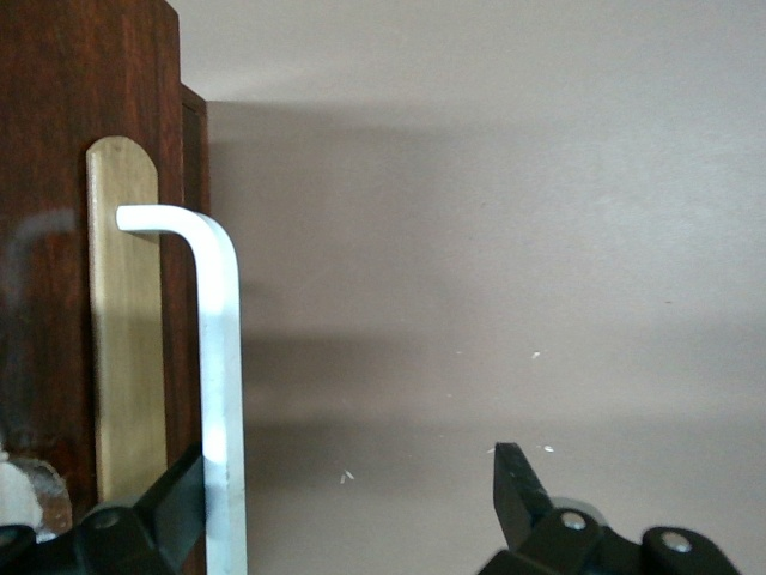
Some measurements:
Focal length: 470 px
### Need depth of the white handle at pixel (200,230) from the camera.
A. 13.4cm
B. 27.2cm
A.

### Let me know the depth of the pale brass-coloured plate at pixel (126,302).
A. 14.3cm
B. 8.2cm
A.

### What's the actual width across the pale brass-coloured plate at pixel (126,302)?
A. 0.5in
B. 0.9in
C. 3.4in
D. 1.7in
B.

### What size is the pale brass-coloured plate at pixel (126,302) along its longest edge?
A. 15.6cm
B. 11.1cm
B.

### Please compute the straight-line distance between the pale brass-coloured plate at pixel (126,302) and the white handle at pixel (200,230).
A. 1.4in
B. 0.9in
A.

